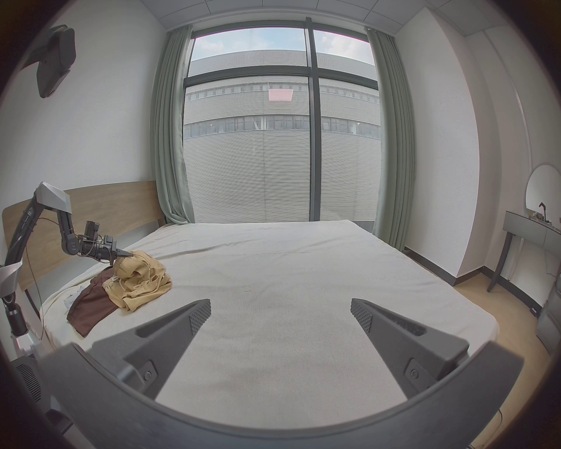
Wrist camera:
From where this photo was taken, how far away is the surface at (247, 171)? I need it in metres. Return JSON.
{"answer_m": 1.47}
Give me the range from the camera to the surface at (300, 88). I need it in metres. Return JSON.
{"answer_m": 1.26}
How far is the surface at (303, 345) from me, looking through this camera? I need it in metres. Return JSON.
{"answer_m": 0.31}
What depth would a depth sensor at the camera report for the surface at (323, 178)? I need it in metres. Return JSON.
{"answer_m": 1.41}
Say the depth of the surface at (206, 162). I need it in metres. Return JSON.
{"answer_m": 1.40}
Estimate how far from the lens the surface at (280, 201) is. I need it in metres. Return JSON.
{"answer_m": 1.57}
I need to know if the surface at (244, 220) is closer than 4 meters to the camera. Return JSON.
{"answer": true}
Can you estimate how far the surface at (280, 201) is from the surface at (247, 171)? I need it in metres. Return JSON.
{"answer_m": 0.46}
